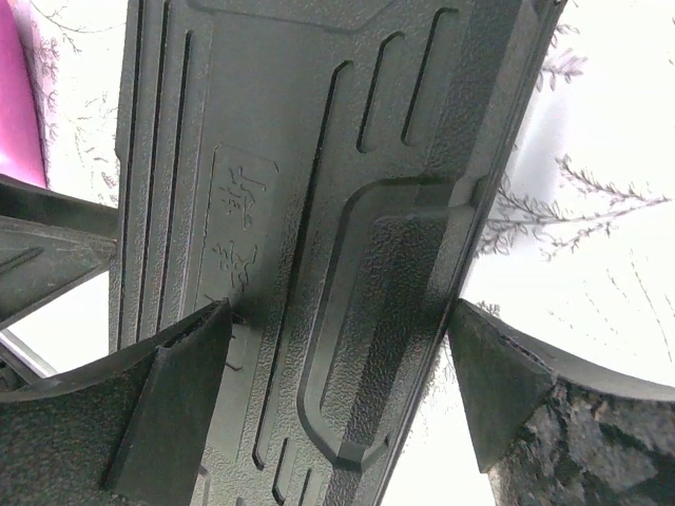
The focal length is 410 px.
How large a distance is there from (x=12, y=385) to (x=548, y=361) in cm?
47.8

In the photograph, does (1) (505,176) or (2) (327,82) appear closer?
(2) (327,82)

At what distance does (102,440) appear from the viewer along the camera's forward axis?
71 millimetres

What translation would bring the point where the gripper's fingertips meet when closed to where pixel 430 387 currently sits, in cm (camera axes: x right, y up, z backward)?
(4.1, -4.0, -3.7)

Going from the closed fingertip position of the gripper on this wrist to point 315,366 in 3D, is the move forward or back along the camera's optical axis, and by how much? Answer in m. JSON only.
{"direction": "back", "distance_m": 0.020}

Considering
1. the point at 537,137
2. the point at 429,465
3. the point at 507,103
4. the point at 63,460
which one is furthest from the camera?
the point at 429,465

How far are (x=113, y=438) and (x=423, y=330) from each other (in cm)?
7.9

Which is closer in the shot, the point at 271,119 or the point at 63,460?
the point at 63,460

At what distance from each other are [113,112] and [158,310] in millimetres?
162

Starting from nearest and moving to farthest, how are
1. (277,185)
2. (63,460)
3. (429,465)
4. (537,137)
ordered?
(63,460) → (277,185) → (537,137) → (429,465)

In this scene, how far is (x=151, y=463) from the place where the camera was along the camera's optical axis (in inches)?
3.49

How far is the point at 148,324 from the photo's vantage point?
18.2 centimetres

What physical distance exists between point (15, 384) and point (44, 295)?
0.272 m

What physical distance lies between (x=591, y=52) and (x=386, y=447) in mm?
146

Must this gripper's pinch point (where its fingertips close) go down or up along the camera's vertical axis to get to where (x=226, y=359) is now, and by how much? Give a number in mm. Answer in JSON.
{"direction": "down", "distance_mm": 20}

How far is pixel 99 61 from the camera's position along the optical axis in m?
0.263

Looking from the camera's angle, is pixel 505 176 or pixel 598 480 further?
pixel 505 176

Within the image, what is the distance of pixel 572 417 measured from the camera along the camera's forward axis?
0.228 feet

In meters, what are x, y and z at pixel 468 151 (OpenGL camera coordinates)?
(0.031, 0.026, -0.100)

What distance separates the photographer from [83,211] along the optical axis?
0.799ft

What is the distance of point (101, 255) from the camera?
205 millimetres

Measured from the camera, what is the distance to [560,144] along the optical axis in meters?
0.144

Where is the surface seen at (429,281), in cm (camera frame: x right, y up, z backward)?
(2.4, -0.7, -11.2)

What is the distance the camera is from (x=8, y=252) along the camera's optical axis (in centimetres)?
18.8

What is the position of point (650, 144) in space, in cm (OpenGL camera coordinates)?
(10.0, 3.6, -13.2)

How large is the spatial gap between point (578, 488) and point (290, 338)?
8.6 centimetres

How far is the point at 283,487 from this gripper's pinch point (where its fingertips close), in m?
0.069
